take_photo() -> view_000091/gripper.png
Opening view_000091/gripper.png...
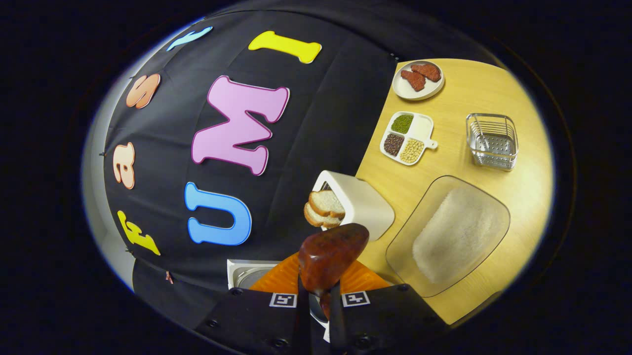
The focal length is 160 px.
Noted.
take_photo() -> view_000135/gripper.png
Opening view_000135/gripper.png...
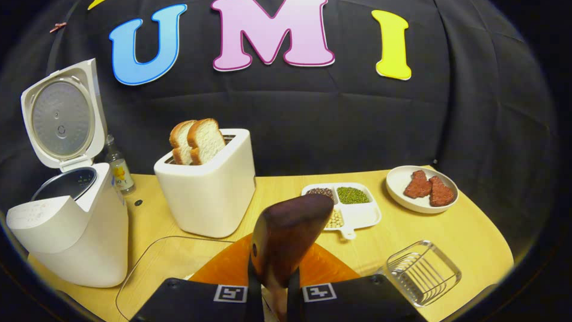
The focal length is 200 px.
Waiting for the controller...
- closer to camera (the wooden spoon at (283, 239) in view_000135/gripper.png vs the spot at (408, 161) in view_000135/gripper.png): the wooden spoon at (283, 239) in view_000135/gripper.png
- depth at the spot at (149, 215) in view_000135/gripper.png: 35 cm
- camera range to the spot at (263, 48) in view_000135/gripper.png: 45 cm
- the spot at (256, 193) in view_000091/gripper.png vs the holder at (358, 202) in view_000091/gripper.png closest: the holder at (358, 202) in view_000091/gripper.png
